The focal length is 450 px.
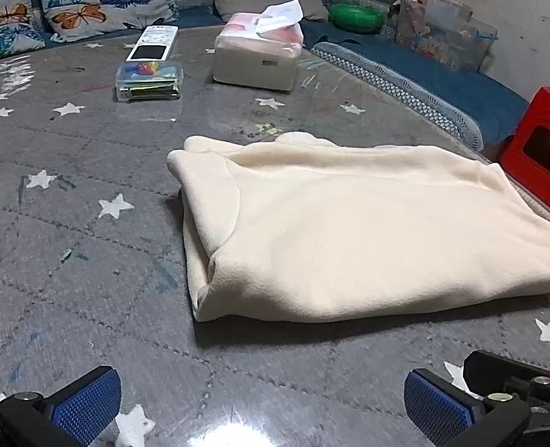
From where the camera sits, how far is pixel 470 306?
25.1 cm

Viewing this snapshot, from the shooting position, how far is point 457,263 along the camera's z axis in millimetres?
239

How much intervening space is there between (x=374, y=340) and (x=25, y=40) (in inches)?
69.25

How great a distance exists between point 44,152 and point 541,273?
0.371 meters

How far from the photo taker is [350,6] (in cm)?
205.8

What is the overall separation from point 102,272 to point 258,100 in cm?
26.8

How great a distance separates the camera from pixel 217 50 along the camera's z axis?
434 mm

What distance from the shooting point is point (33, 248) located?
0.769ft

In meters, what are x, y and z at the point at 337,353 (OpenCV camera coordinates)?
(0.032, 0.064, 0.213)

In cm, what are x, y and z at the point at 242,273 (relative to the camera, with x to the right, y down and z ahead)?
(-1.4, 2.2, 19.1)

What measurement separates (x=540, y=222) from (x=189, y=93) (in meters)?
0.339

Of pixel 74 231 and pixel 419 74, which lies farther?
pixel 419 74

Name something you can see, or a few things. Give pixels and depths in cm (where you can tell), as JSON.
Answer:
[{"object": "small clear box", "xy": [149, 81]}, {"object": "grey star-patterned table", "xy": [71, 227], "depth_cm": 25.4}, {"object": "cream fleece garment", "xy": [368, 233], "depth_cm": 25.1}, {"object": "remote", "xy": [154, 43], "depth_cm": 50.9}, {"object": "tissue box", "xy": [258, 54], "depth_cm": 43.5}]

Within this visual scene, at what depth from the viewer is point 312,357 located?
8.21 inches

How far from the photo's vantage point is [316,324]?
0.738 feet

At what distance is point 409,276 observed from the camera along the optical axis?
22.9 cm

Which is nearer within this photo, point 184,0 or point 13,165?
point 13,165

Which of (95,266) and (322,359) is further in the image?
(95,266)
